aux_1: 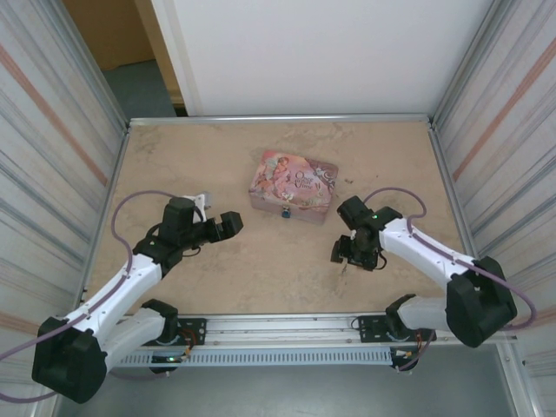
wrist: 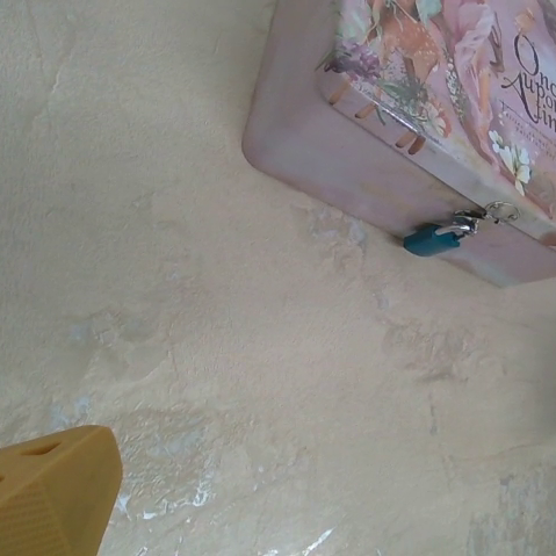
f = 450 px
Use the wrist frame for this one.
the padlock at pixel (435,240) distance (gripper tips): 19 centimeters
